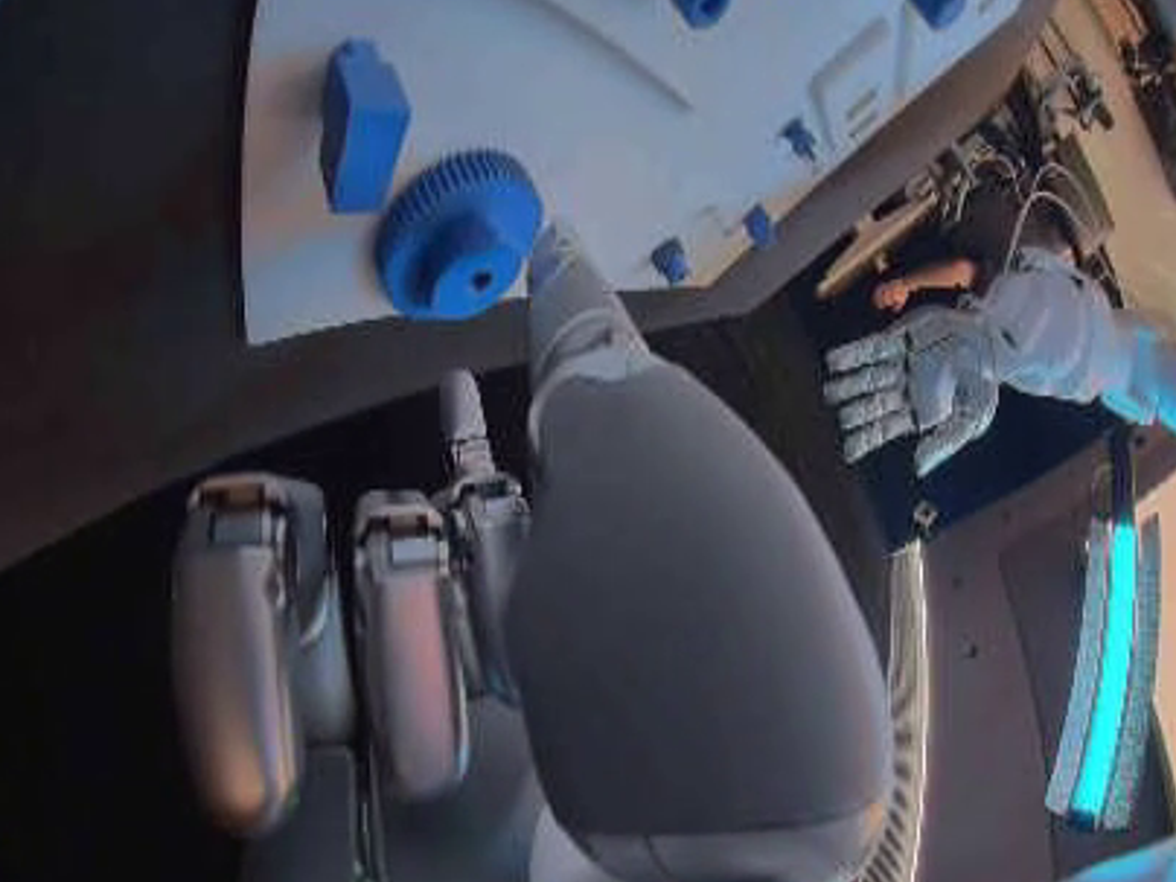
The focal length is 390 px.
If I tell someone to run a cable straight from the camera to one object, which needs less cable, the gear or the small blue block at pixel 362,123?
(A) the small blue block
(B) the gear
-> A
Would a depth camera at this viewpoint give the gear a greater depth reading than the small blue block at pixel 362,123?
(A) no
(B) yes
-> B
